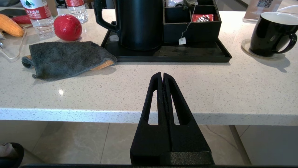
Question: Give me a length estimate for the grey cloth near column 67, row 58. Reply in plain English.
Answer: 235 millimeters, roughly.

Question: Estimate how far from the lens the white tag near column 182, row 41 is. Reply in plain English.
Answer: About 454 millimeters from the camera.

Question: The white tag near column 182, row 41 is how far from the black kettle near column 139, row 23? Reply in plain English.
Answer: Best guess: 145 millimeters.

